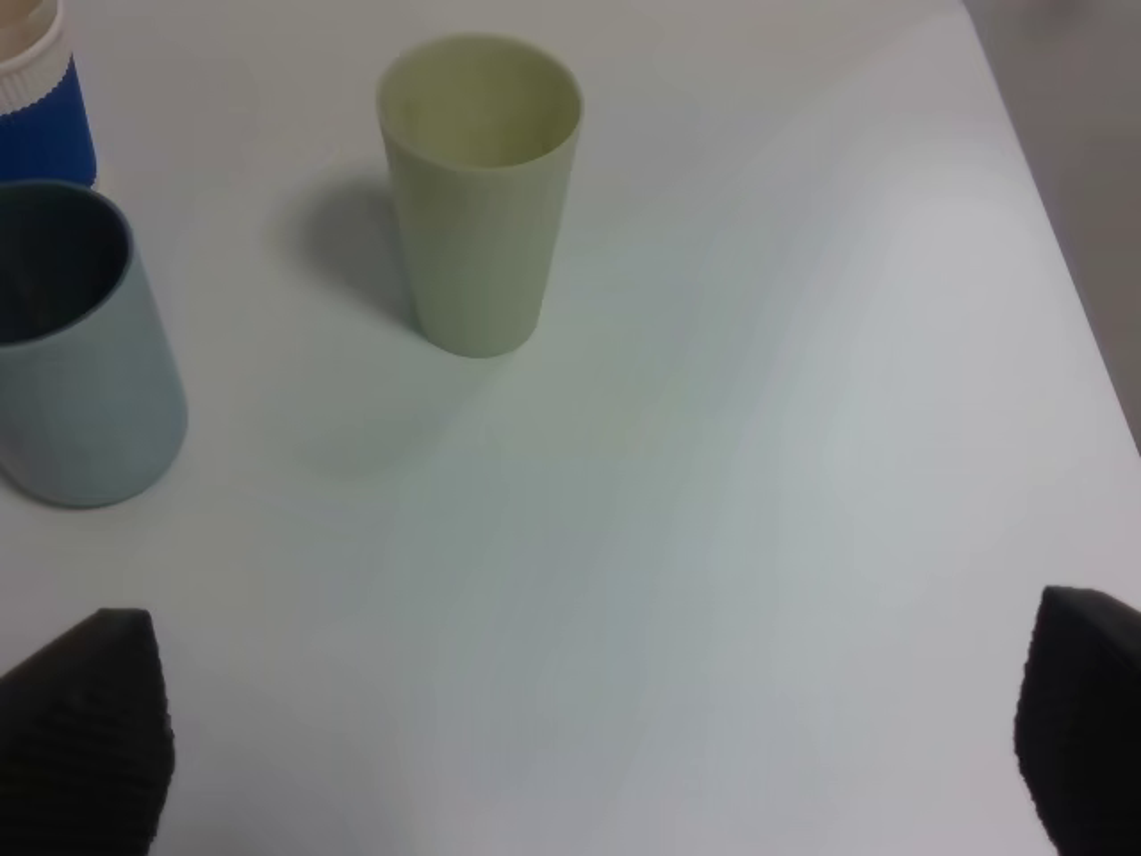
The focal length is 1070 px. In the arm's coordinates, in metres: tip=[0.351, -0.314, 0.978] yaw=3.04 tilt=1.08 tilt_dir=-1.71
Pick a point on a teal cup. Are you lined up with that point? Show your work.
Teal cup: pixel (70, 357)
Where the gripper would land if it went straight down: below the image
Offset right in the image ~ -0.141 m
Offset up in the image ~ 0.168 m
Image right, in the arm's axes = (cos(yaw), sin(yaw)) = (cos(3.04), sin(3.04)) = (-0.995, 0.101)
Image up, in the arm's axes = (-sin(yaw), cos(yaw)) = (-0.101, -0.995)
Move = offset right * image right + offset up * image up = -0.141 * (-0.995, 0.101) + 0.168 * (-0.101, -0.995) = (0.123, -0.181) m
New position = tip + move = (0.351, -0.314) + (0.123, -0.181) = (0.474, -0.495) m
Distance to move = sqrt(0.123**2 + (-0.181)**2) = 0.219 m
Lined up (within 0.02 m)? 0.219 >= 0.02, so no
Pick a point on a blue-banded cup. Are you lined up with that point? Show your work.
Blue-banded cup: pixel (34, 98)
Where the gripper would land if it went straight down: below the image
Offset right in the image ~ -0.197 m
Offset up in the image ~ 0.311 m
Image right, in the arm's axes = (cos(yaw), sin(yaw)) = (cos(3.04), sin(3.04)) = (-0.995, 0.101)
Image up, in the arm's axes = (-sin(yaw), cos(yaw)) = (-0.101, -0.995)
Move = offset right * image right + offset up * image up = -0.197 * (-0.995, 0.101) + 0.311 * (-0.101, -0.995) = (0.165, -0.329) m
New position = tip + move = (0.351, -0.314) + (0.165, -0.329) = (0.516, -0.643) m
Distance to move = sqrt(0.165**2 + (-0.329)**2) = 0.368 m
Lined up (within 0.02 m)? 0.368 >= 0.02, so no
